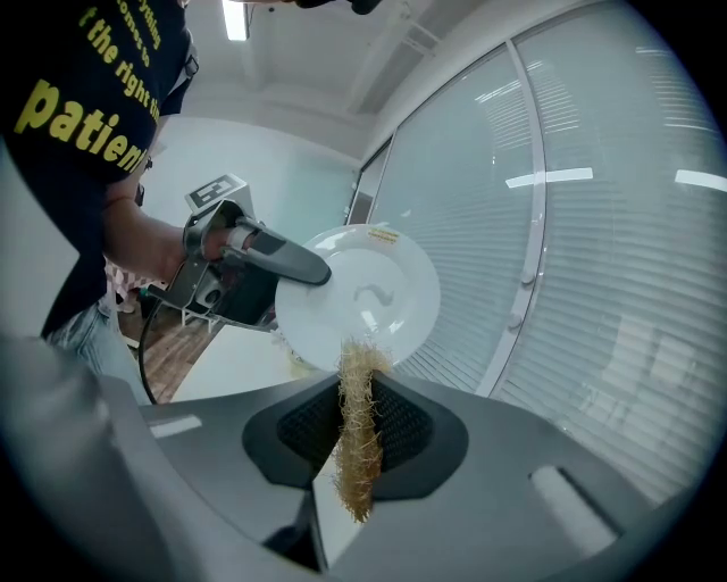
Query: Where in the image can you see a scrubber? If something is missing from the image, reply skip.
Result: (358, 425)
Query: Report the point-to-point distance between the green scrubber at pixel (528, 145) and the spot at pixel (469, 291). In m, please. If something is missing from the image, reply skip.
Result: skip
